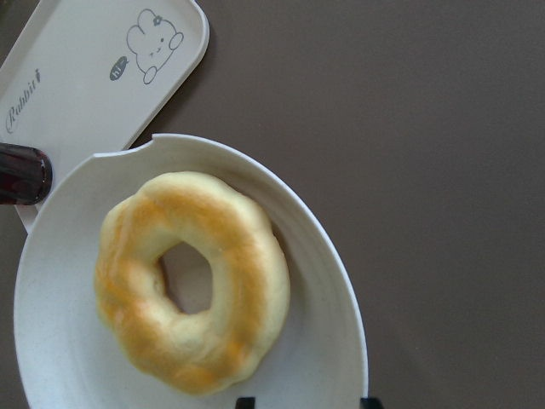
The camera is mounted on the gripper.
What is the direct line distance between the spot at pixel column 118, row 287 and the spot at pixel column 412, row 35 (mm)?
248 mm
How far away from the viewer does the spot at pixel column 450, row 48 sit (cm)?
26.2 cm
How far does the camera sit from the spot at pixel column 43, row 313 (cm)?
23.0 cm
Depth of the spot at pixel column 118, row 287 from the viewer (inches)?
7.9 in
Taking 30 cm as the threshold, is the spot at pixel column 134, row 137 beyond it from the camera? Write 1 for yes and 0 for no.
1
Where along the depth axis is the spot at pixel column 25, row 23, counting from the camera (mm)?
473 mm
